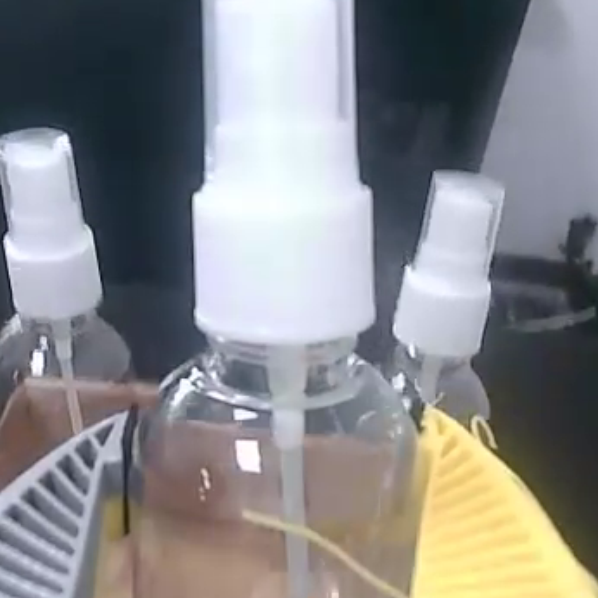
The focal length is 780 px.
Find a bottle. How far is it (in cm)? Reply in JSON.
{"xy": [439, 318], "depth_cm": 19.3}
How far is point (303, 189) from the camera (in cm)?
9.9
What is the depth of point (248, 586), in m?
0.110
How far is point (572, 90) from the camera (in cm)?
157.2
